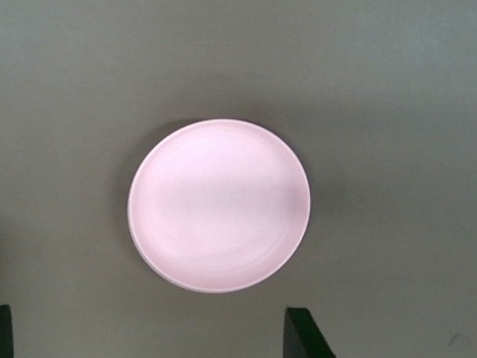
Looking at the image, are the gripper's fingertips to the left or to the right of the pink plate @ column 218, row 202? Left
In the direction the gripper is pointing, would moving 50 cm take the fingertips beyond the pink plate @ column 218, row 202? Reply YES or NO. YES
